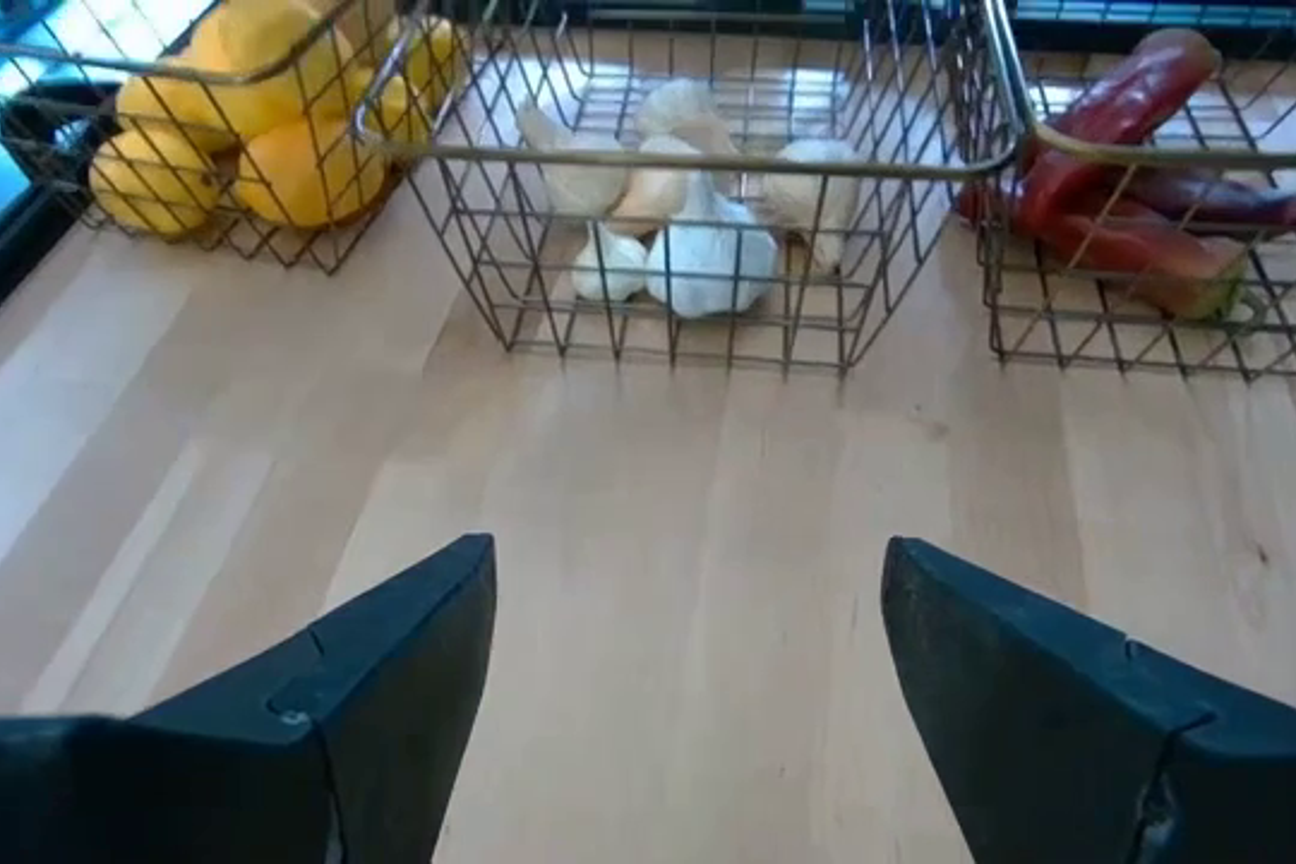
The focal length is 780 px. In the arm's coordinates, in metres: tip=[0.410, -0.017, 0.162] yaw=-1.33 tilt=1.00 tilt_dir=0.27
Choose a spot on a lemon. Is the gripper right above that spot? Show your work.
Lemon: pixel (152, 181)
Where the gripper would land: (686, 820)
Gap right in the image ≈ -0.257 m
Gap up in the image ≈ 0.294 m
Image right, in the arm's axes = (cos(yaw), sin(yaw)) = (cos(-1.33), sin(-1.33)) = (0.238, -0.971)
Image up, in the arm's axes = (-sin(yaw), cos(yaw)) = (0.971, 0.238)
Move = gap right · image right + gap up · image up = -0.257 · (0.238, -0.971) + 0.294 · (0.971, 0.238) = (0.224, 0.320) m
Target = tip + move = (0.410, -0.017) + (0.224, 0.320) = (0.634, 0.303) m
Length of the move = √(0.224² + 0.320²) = 0.391 m
Lined up (within 0.02 m)? 0.391 ≥ 0.02, so no
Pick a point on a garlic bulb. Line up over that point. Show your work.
Garlic bulb: pixel (584, 188)
Where the gripper would land: (686, 820)
Gap right in the image ≈ -0.035 m
Gap up in the image ≈ 0.277 m
Image right, in the arm's axes = (cos(yaw), sin(yaw)) = (cos(-1.33), sin(-1.33)) = (0.238, -0.971)
Image up, in the arm's axes = (-sin(yaw), cos(yaw)) = (0.971, 0.238)
Move = gap right · image right + gap up · image up = -0.035 · (0.238, -0.971) + 0.277 · (0.971, 0.238) = (0.261, 0.100) m
Target = tip + move = (0.410, -0.017) + (0.261, 0.100) = (0.671, 0.083) m
Length of the move = √(0.261² + 0.100²) = 0.280 m
Lined up before moving (within 0.02 m)? 0.280 ≥ 0.02, so no
